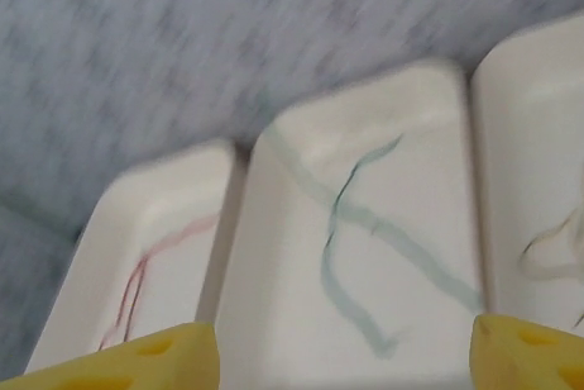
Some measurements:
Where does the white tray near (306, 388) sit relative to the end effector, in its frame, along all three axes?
left: 0.030 m, down: 0.324 m, forward: 0.256 m

